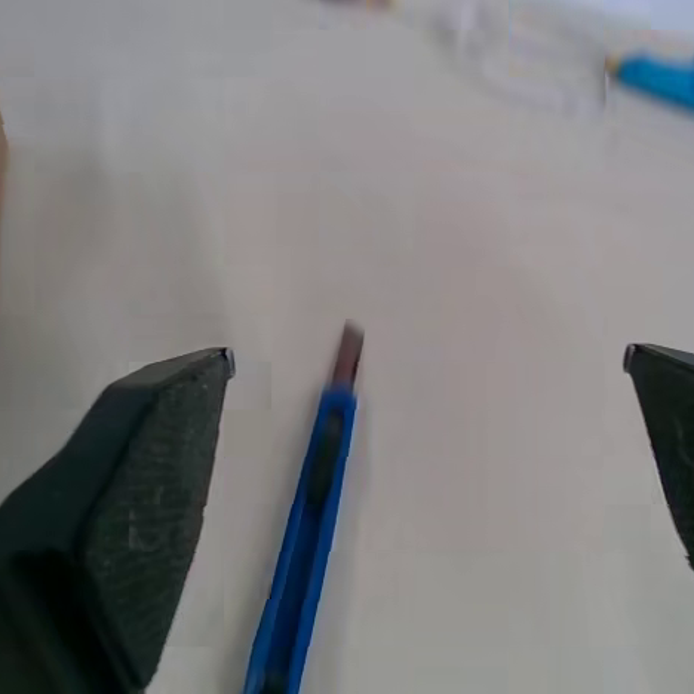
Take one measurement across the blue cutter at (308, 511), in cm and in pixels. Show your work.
Physical size: about 1.5 cm
Edge pixels: (292, 508), (335, 518)
Apparent size = sqrt((335 - 292)^2 + (518 - 508)^2) = 44 px
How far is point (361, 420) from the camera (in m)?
0.226
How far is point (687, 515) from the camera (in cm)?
8.3
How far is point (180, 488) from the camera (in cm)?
7.9
